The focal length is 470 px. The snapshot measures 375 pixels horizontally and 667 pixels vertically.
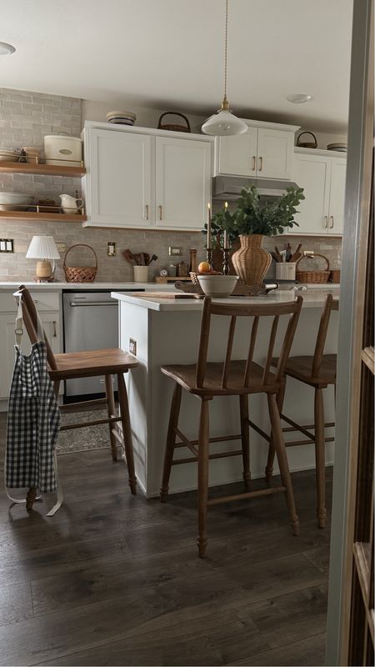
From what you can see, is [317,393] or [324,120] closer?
[317,393]

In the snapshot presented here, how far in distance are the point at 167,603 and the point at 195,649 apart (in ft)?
0.65

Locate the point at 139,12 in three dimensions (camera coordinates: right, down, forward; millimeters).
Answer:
(-288, -1930, 2797)

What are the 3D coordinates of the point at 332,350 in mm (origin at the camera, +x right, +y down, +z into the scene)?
(775, 92, 2494)

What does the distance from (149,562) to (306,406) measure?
3.82 feet

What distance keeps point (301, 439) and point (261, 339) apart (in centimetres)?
60

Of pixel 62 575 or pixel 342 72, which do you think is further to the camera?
pixel 342 72

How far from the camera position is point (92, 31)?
120 inches

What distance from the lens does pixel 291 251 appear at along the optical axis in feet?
17.2

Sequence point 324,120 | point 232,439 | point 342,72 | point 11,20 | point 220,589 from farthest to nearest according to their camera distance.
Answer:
point 324,120, point 342,72, point 11,20, point 232,439, point 220,589

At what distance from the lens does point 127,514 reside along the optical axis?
2035 mm

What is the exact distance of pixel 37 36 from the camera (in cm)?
311

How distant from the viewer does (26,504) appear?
6.85 feet

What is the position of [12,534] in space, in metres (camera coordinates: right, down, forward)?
(-0.71, 0.81, 1.88)

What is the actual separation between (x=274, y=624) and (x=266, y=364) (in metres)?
0.85

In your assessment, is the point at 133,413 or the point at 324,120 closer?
the point at 133,413

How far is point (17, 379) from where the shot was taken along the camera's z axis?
1932mm

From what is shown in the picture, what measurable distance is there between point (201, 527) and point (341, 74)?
3.52 metres

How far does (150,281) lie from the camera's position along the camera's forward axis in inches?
183

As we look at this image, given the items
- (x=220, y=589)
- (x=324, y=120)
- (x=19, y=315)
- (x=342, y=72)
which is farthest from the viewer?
(x=324, y=120)

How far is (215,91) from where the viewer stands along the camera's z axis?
4.02 meters

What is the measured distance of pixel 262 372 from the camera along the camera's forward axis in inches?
78.1

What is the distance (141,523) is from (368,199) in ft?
5.41
